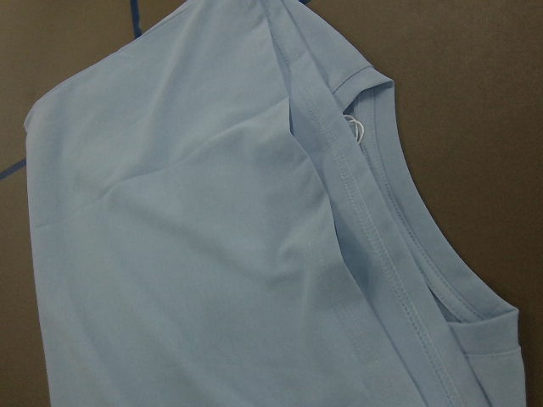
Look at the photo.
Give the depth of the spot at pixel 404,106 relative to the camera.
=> 0.264 meters
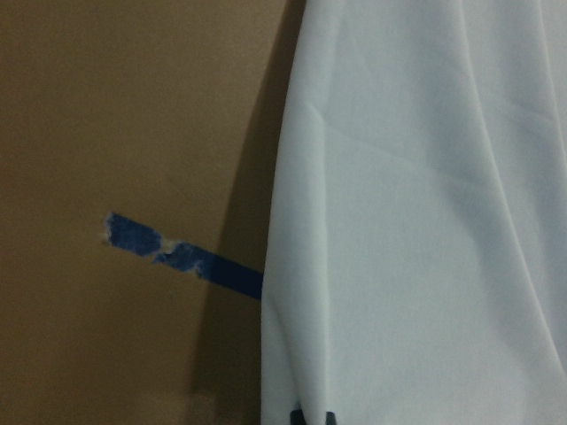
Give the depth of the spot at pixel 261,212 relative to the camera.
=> 0.159 meters
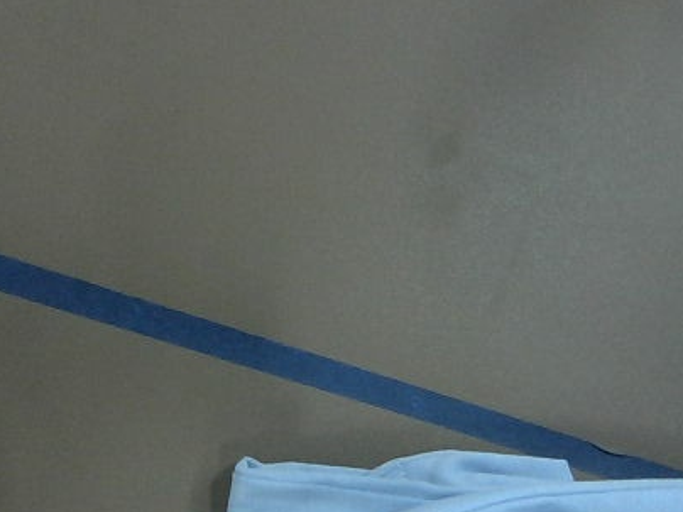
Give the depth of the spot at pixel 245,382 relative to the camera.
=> 0.231 meters
